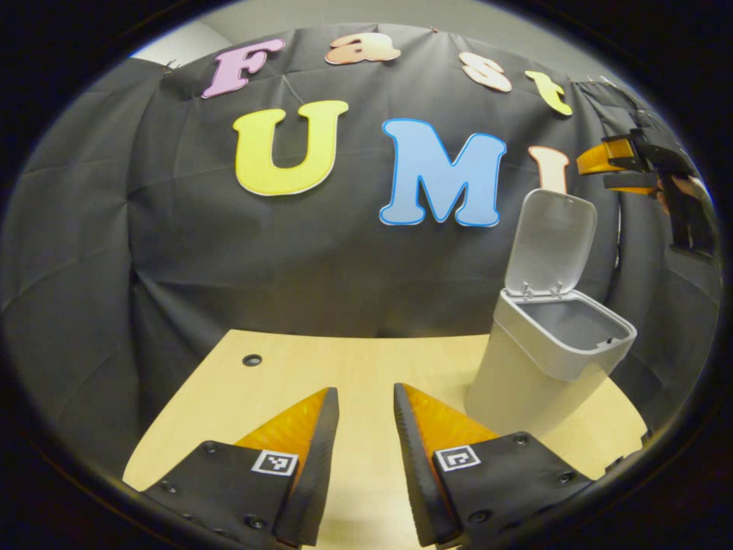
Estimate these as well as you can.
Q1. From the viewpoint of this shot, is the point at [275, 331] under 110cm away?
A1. Yes

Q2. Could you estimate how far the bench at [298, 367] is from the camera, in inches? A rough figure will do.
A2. Close to 23in.

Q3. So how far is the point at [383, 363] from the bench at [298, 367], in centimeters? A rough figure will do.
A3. Around 23cm, point to point.

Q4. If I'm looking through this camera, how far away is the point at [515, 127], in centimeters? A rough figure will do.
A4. I'd estimate 52cm.

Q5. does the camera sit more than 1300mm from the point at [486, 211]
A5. No

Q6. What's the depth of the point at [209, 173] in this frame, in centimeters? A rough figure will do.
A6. The point at [209, 173] sits about 53cm away.

